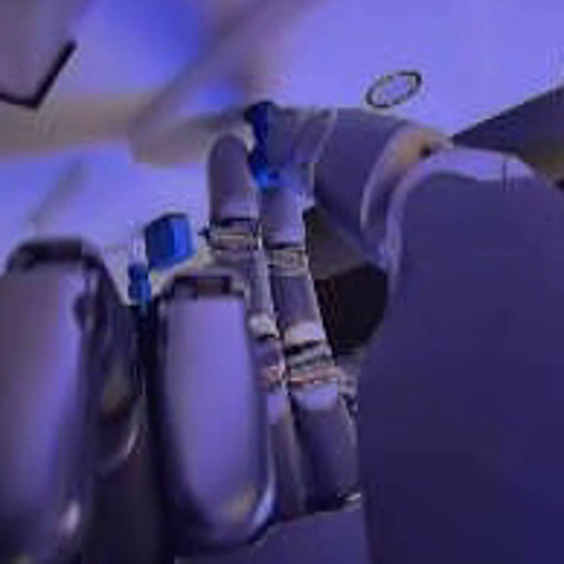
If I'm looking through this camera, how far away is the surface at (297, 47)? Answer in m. 0.106
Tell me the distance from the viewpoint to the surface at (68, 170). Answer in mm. 131
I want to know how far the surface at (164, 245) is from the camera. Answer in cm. 18.5
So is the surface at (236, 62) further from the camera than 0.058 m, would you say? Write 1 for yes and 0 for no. 1
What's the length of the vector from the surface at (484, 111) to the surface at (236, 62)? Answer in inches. 6.2
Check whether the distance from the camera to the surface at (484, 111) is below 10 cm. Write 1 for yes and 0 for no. 0
